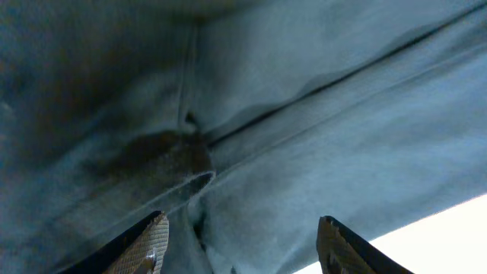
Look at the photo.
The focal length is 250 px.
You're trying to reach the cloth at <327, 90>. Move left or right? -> right
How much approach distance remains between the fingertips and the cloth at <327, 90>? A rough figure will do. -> roughly 6 cm
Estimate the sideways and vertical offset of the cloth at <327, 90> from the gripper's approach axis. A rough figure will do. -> 5 cm right and 4 cm up
